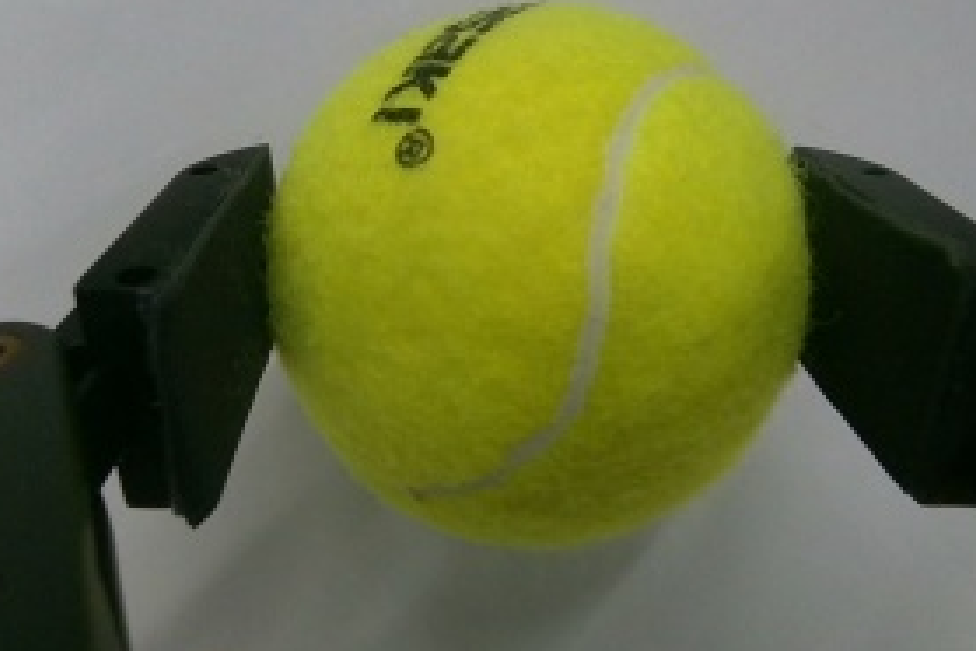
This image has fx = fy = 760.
Q: Width across the fuzzy yellow-green tennis ball, please. Roughly is fine. Reply in plain English.
A: The width of the fuzzy yellow-green tennis ball is 7 cm.
Q: I'd like the distance from the camera to the fuzzy yellow-green tennis ball. Roughly is fine. Reply in plain English.
A: From where the picture was taken, the fuzzy yellow-green tennis ball is about 8 cm away.
